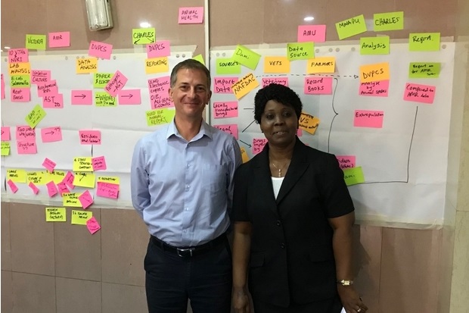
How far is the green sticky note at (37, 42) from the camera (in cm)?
193.6
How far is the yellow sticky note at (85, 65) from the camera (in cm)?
188.2
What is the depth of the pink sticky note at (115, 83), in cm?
185.3
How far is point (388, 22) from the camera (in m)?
1.54
